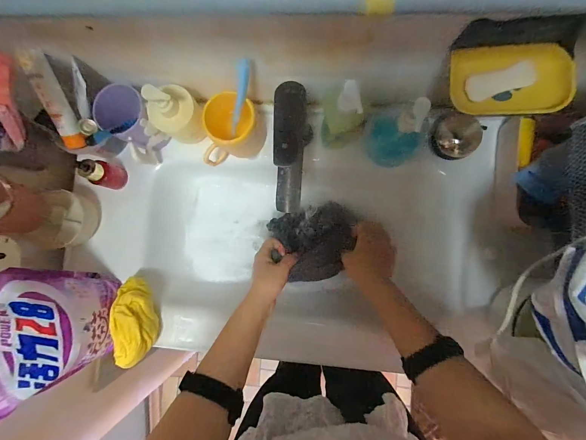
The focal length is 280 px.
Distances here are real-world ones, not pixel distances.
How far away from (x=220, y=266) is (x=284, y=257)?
20.8 centimetres

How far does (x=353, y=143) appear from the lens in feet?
1.719

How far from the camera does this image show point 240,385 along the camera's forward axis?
36.6cm

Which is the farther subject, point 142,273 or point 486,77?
point 142,273

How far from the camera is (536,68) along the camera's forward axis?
1.136 feet

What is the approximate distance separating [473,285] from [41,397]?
87.1cm

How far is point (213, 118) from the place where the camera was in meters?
0.484

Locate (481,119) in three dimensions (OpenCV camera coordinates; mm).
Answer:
(352, -187, 530)

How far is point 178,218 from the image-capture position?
0.614 metres

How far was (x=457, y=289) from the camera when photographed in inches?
19.81

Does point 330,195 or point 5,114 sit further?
point 330,195

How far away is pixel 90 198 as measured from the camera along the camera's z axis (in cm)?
56.7

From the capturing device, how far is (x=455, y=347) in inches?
14.09

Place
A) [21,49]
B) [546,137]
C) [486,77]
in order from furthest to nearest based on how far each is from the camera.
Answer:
[546,137]
[21,49]
[486,77]

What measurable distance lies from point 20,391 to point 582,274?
663mm

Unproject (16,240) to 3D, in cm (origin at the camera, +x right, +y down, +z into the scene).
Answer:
(-44.7, 3.3, 45.8)

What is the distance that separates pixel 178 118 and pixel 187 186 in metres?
0.179

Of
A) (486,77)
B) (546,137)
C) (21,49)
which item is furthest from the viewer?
(546,137)

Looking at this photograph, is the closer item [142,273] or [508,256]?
[508,256]

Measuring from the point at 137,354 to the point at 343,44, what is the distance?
0.611m

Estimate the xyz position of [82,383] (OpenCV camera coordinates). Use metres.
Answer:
(-0.496, 0.385, 0.671)

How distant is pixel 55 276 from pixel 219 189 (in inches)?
12.98

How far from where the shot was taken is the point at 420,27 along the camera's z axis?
39.6 cm
